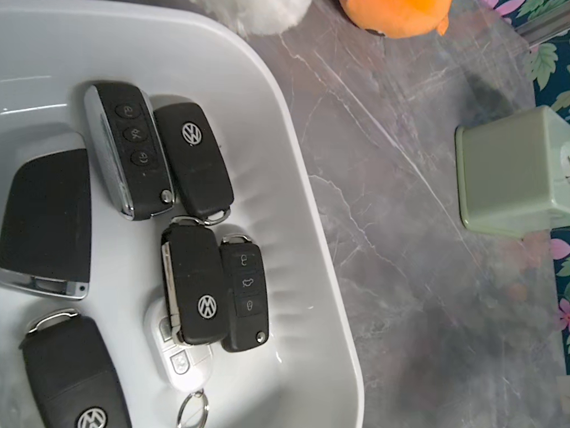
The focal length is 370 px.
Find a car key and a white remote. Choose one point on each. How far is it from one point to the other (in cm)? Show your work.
Car key: pixel (192, 148), depth ≈ 22.0 cm
White remote: pixel (184, 360), depth ≈ 21.1 cm
Gap in the image plane ≈ 11.5 cm
Depth gap = 22.0 - 21.1 = 0.9 cm
Total distance = √(gap in the image plane² + depth gap²) = √(11.5² + 0.9²) = 11.5 cm
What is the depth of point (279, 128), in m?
0.211
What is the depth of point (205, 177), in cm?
22.6
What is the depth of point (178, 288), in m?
0.199
